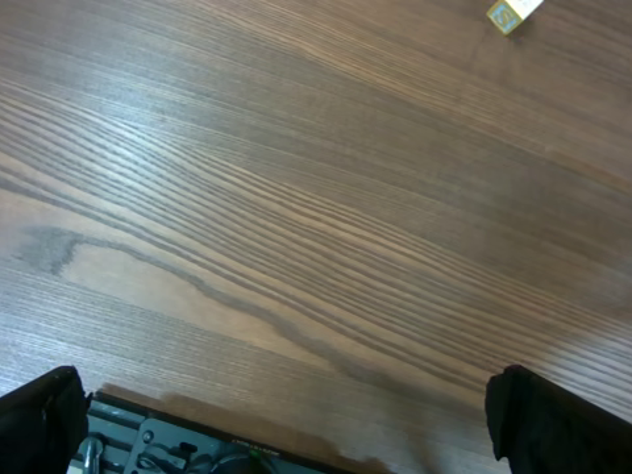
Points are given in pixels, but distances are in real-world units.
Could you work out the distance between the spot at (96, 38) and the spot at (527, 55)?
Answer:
42 cm
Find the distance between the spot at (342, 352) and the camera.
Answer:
41 cm
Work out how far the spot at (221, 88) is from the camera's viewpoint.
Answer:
40 cm
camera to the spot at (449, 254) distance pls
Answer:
42 cm
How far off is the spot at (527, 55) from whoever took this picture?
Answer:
44 cm
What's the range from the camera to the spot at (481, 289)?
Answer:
43 cm
